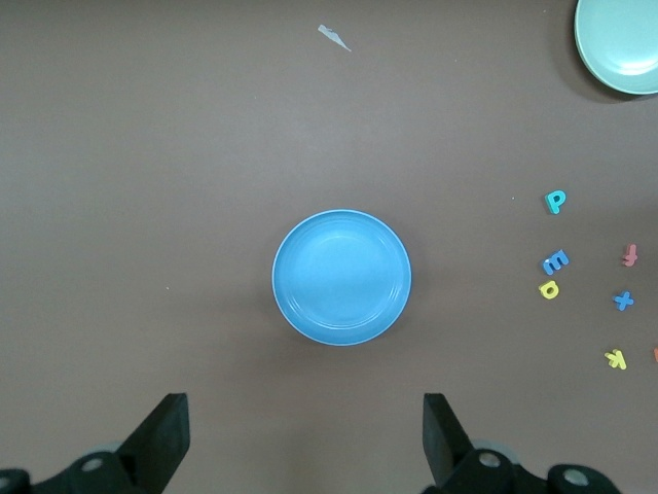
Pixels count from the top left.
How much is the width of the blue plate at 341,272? 196 millimeters
